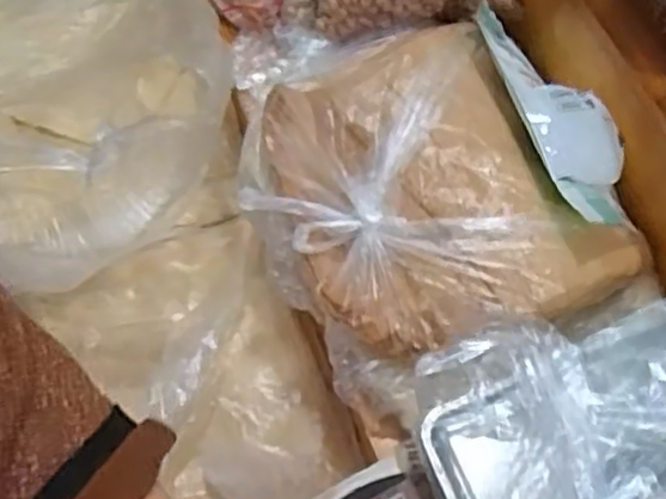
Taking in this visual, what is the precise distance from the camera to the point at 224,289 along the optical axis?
2.716 ft

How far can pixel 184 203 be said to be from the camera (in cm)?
85.8

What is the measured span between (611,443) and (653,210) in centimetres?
24.8

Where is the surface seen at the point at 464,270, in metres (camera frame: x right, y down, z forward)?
(0.103, 0.016, 0.600)

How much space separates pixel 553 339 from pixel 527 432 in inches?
2.49

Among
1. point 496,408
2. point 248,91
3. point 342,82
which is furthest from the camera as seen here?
point 248,91

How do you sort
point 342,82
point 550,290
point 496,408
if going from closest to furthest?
1. point 496,408
2. point 550,290
3. point 342,82

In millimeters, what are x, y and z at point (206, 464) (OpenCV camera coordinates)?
(-112, 196, 751)

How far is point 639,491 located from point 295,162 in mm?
369

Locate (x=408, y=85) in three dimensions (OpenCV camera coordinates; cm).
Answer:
(6.5, -14.0, 65.5)

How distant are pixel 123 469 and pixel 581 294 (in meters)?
0.37

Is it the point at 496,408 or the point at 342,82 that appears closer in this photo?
the point at 496,408

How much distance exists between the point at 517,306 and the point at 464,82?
0.20m

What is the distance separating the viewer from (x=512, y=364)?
1.690 ft

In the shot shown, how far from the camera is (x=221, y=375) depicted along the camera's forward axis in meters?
0.78

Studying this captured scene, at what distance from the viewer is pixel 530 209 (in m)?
0.59

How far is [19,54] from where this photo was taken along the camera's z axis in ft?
2.60

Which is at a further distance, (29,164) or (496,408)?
(29,164)

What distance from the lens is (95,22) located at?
0.81 m

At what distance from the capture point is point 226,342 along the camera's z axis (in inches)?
31.23

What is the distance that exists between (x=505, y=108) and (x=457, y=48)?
7.8 cm

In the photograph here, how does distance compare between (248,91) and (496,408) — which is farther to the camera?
(248,91)

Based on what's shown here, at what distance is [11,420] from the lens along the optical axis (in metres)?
0.36
